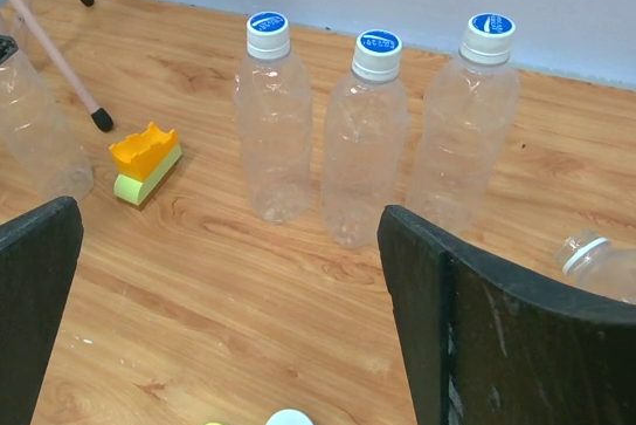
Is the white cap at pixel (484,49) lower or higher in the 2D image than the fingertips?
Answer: higher
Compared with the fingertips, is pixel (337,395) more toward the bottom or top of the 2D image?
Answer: bottom
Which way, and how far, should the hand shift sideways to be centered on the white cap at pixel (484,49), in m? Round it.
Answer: right by 0.16
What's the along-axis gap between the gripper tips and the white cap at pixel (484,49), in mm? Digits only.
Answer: 177
